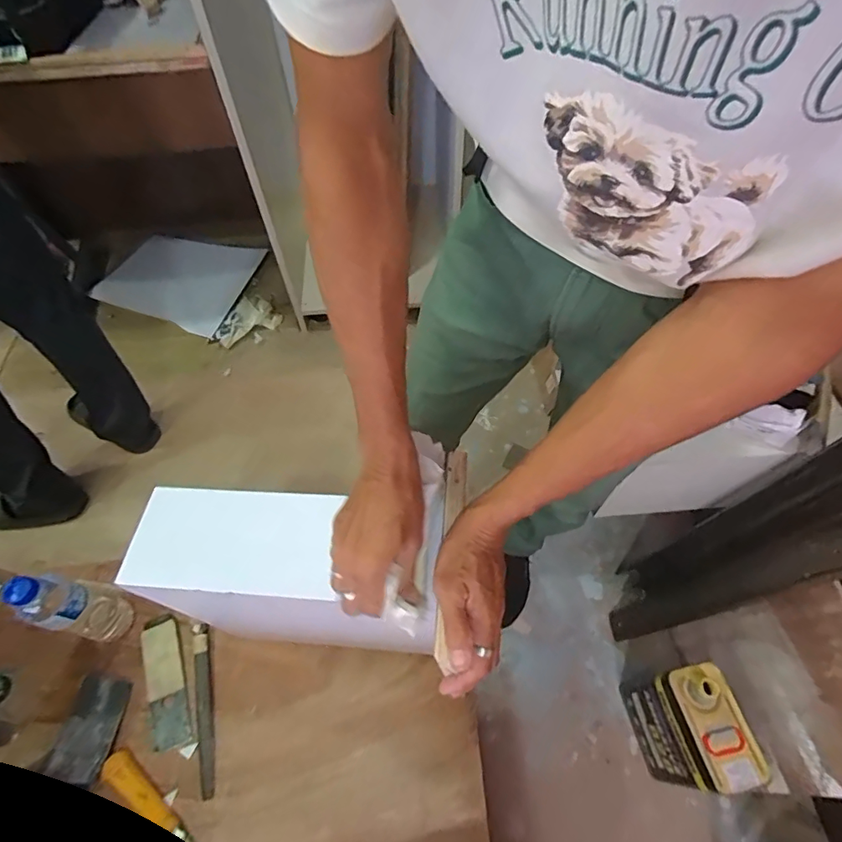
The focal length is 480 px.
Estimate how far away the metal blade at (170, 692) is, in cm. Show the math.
Edge pixels: (159, 618), (173, 749)
True size: about 19.2 cm
Size in pixels = sqrt((173 - 159)^2 + (749 - 618)^2) = 132 px
Depth = focal length * true size / size in pixels = 480 * 19.2 / 132 = 69.8 cm
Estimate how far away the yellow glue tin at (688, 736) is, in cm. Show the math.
Edge pixels: (686, 665), (729, 795)
True size: about 25.5 cm
Size in pixels = sqrt((729 - 686)^2 + (795 - 665)^2) = 137 px
Depth = focal length * true size / size in pixels = 480 * 25.5 / 137 = 89.3 cm
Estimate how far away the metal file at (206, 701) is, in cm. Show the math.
Edge pixels: (201, 624), (209, 799)
True size: about 24.7 cm
Size in pixels = sqrt((209 - 201)^2 + (799 - 624)^2) = 175 px
Depth = focal length * true size / size in pixels = 480 * 24.7 / 175 = 67.7 cm
